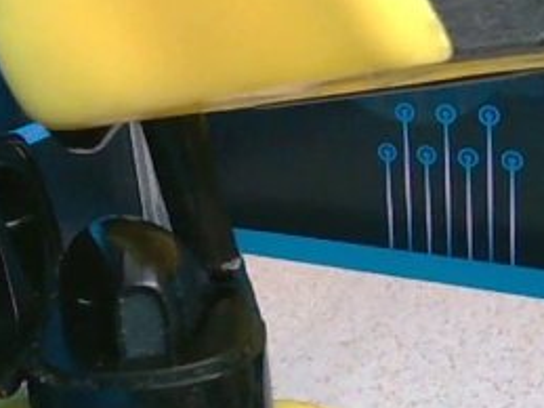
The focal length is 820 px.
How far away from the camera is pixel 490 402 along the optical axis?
0.560m

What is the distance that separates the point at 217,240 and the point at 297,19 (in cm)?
2.6

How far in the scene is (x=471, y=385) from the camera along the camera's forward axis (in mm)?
578

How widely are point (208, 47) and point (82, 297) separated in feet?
0.073

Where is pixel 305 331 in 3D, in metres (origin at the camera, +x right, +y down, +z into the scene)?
(0.024, 0.099, 0.660)

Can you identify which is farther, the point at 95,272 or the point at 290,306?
the point at 290,306

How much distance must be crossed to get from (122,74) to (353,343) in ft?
1.924

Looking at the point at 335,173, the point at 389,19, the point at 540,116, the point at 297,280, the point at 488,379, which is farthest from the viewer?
the point at 335,173

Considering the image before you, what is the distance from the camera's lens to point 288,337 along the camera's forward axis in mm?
649

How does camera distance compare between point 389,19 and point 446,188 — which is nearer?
point 389,19

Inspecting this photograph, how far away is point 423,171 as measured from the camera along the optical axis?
76.4 cm

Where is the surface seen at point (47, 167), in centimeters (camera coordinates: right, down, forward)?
(-21.4, -3.5, 76.0)

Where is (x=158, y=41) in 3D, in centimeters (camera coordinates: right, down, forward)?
(-0.9, -1.3, 6.6)

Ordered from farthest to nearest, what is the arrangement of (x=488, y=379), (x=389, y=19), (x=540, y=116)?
(x=540, y=116)
(x=488, y=379)
(x=389, y=19)

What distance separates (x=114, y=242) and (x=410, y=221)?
0.736 metres

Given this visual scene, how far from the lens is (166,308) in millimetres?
64

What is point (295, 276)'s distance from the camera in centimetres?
75.3

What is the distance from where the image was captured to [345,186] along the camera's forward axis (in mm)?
808

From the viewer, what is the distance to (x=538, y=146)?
706 millimetres

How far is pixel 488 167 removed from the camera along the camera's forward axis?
0.732 m

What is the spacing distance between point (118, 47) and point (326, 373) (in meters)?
0.556

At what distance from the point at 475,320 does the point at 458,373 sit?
7.5 centimetres

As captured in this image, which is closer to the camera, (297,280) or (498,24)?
(498,24)
